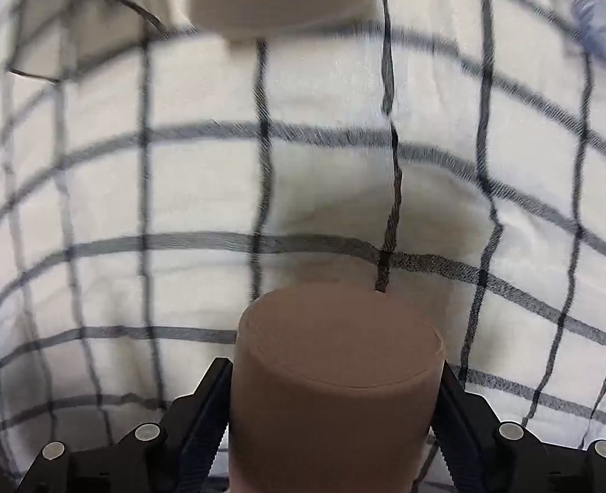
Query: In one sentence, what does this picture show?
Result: It shows a brownish-pink, cup-like object between black gripper jaws, over a white cloth with a dark grid pattern.
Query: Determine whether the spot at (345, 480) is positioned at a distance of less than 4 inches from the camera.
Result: yep
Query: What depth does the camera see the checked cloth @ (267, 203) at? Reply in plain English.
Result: About 6.1 inches.
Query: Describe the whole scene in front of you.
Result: A brownish-pink, rounded object, possibly an upside-down cup, sits between the two dark jaws of your gripper. Behind it is a white surface covered in cloth with a grid of dark grey lines. Along the top edge, parts of a pale object, something see-through with a dark rim and something bluish are partly in view.
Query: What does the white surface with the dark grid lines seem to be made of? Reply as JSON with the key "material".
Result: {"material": "woven fabric"}
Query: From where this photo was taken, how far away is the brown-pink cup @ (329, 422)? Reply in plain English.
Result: About 2.8 inches from the camera.
